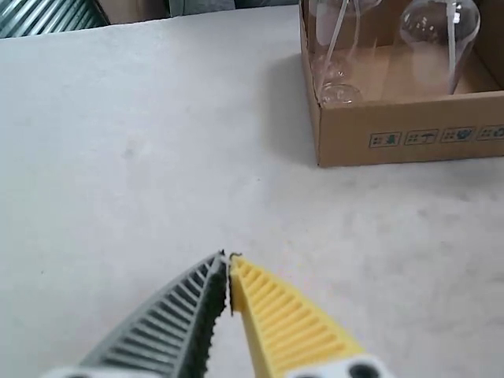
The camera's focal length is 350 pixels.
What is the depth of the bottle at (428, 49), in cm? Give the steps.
Real span ≈ 3.9 cm
Endpoints: (395, 41), (466, 58)
Span in the image = √((466 - 395)² + (58 - 41)²) = 73 px
Depth = focal length × real span / span in the image = 350 × 3.9 / 73 = 18.7 cm
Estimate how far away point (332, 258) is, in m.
0.21
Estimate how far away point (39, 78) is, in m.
0.38
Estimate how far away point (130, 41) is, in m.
0.41
